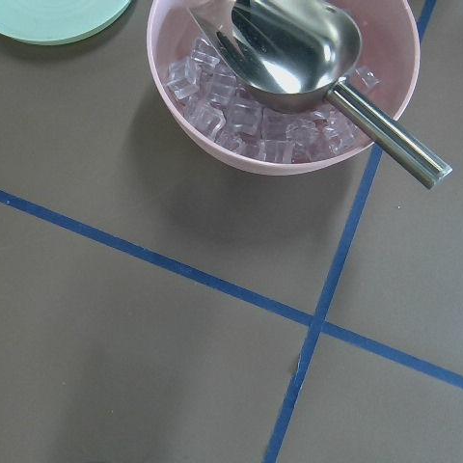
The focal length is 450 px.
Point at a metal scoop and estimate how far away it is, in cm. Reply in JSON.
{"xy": [292, 50], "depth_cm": 32.7}
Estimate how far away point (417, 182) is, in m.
0.404
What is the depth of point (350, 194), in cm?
40.0
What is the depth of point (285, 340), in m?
0.375
